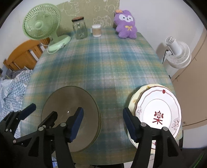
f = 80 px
**Question:** distance camera the surface at (147,69)
I need it in centimeters.
**Answer:** The camera is 28.5 centimetres from the surface at (147,69).

**Question:** distance camera the cream plate near (134,98)
I need it in centimeters.
**Answer:** The camera is 19.4 centimetres from the cream plate near (134,98).

**Question:** distance camera the surface at (122,150)
I need it in centimeters.
**Answer:** The camera is 16.8 centimetres from the surface at (122,150).

**Question:** distance camera the surface at (130,121)
I need it in centimeters.
**Answer:** The camera is 8.3 centimetres from the surface at (130,121).

